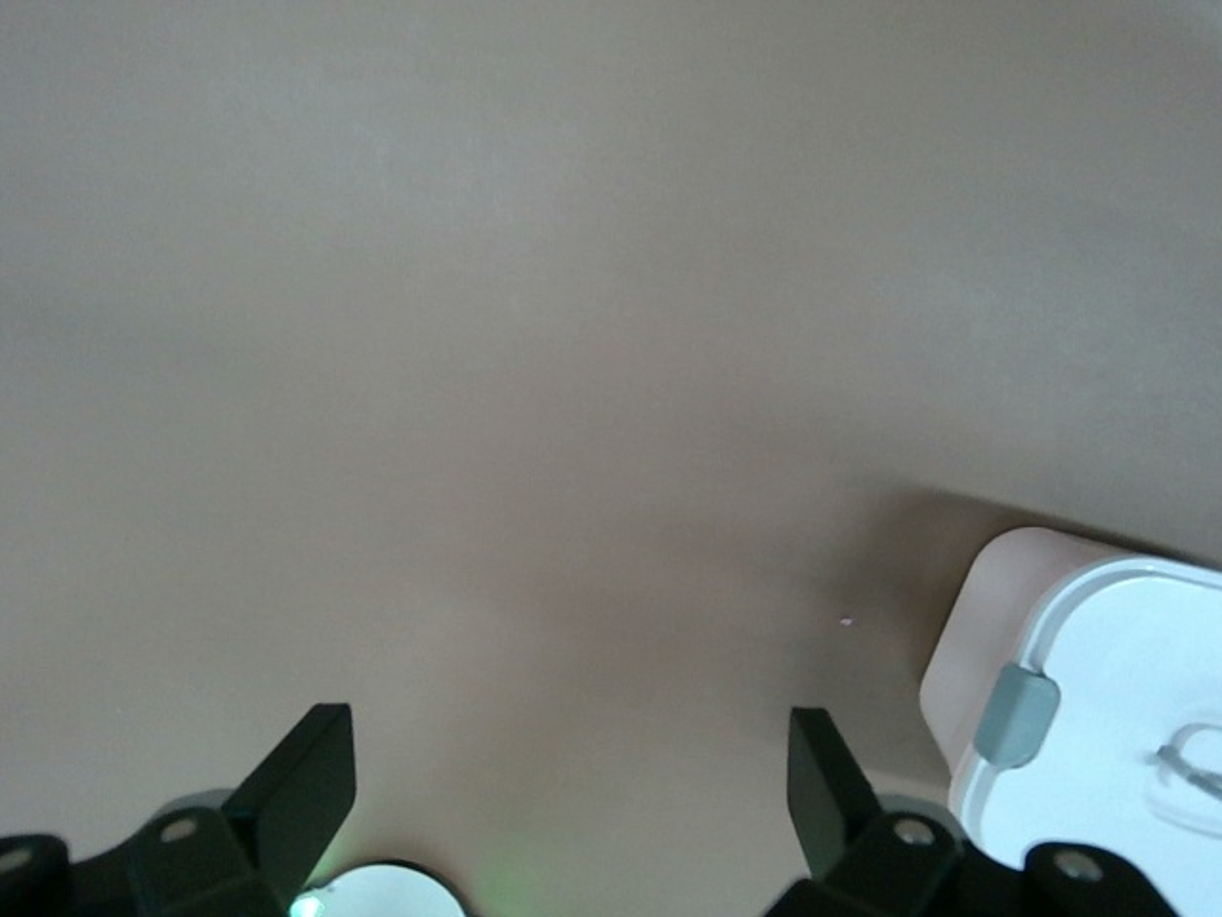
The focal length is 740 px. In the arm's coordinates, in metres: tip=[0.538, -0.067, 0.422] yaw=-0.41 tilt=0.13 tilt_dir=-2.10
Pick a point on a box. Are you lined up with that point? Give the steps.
Box: pixel (1081, 709)
Going straight down, the gripper lands at: (611, 428)
Offset right in the picture ≈ 0.293 m
Offset up in the picture ≈ -0.158 m
Picture right, in the arm's axes = (cos(yaw), sin(yaw)) = (cos(-0.41), sin(-0.41)) = (0.917, -0.399)
Picture up, in the arm's axes = (-sin(yaw), cos(yaw)) = (0.399, 0.917)
Move = offset right × picture right + offset up × picture up = 0.293 × (0.917, -0.399) + (-0.158) × (0.399, 0.917) = (0.206, -0.262) m
New position = tip + move = (0.538, -0.067) + (0.206, -0.262) = (0.744, -0.329) m
Distance to move = √(0.206² + (-0.262)²) = 0.333 m
Lined up (within 0.02 m)? 0.333 ≥ 0.02, so no
